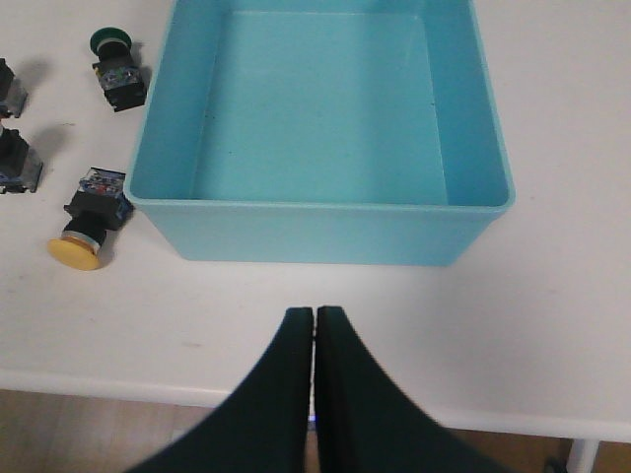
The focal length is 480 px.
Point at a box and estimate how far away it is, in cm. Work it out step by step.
Position in the image: (325, 206)
Edge pixels: (141, 133), (500, 133)
Size in pixels = 500 - 141 = 359 px
Actual size: about 23.2 cm
Depth = focal length * actual size / size in pixels = 480 * 23.2 / 359 = 31.0 cm
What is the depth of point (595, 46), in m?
0.505
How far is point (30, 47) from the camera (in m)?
0.497
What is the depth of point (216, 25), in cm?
49.1
